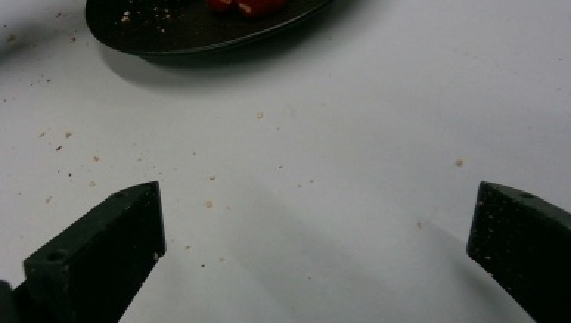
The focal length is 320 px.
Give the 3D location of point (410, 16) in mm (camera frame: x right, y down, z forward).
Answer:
(70, -81, 179)

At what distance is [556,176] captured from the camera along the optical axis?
0.114 meters

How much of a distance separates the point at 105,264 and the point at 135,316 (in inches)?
2.62

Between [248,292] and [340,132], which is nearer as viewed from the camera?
[248,292]

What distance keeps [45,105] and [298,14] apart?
0.170 metres

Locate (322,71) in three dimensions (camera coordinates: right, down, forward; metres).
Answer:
(0.019, -0.047, 0.169)

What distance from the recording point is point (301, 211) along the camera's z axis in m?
0.126

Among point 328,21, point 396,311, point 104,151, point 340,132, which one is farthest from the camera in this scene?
point 328,21

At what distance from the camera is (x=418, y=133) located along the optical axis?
135 mm

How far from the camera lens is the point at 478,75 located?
0.146 m

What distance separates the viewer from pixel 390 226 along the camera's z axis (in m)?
0.116

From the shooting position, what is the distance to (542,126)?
0.126m

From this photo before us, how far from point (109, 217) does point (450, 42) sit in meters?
0.170

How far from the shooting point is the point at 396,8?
0.186m

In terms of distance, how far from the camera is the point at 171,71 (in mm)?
196

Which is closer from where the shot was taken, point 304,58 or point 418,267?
point 418,267

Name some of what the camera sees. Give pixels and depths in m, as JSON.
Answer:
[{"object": "plate", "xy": [179, 27], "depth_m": 0.197}]

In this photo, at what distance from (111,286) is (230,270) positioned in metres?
0.058
